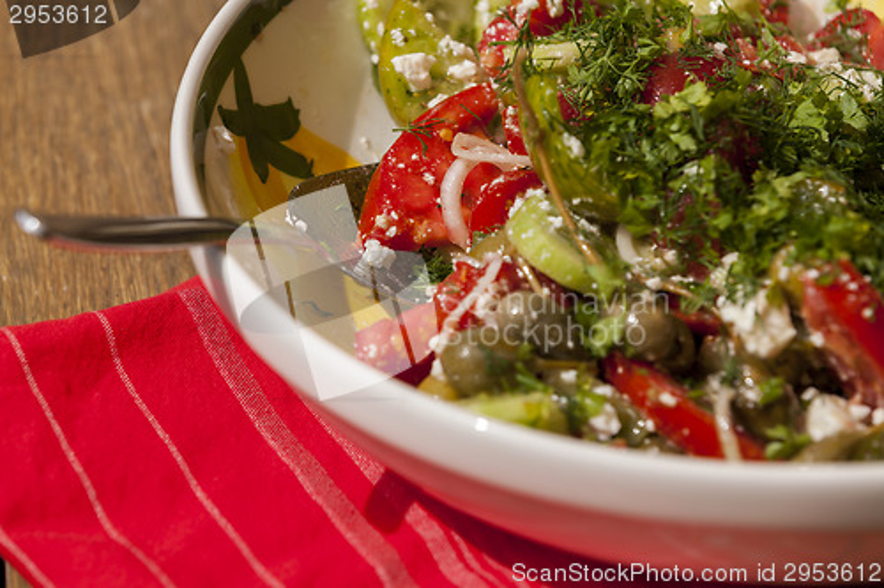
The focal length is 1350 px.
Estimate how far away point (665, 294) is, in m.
0.334
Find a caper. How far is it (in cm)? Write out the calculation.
Location: (478, 361)
Edge pixels: (444, 369), (517, 350)
Apparent size = √((517 - 444)² + (369 - 350)²) = 75 px
Physical size ≈ 1.7 cm
Depth = focal length × physical size / apparent size = 1350 × 1.7 / 75 = 30.6 cm
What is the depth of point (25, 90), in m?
0.519
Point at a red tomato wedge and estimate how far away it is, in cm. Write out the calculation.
Location: (426, 170)
Edge pixels: (365, 241), (499, 103)
Apparent size = √((499 - 365)² + (241 - 103)²) = 192 px
Physical size ≈ 5.6 cm
Depth = focal length × physical size / apparent size = 1350 × 5.6 / 192 = 39.4 cm
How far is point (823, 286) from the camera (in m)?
0.306
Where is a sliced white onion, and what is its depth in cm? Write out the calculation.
Location: (453, 202)
Edge pixels: (455, 244), (457, 159)
Apparent size = √((457 - 455)² + (244 - 159)²) = 85 px
Physical size ≈ 2.4 cm
Depth = focal length × physical size / apparent size = 1350 × 2.4 / 85 = 38.1 cm
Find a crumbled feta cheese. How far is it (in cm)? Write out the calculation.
Location: (759, 324)
Edge pixels: (718, 301), (789, 341)
Apparent size = √((789 - 718)² + (341 - 301)²) = 81 px
Physical size ≈ 1.9 cm
Depth = focal length × physical size / apparent size = 1350 × 1.9 / 81 = 31.7 cm
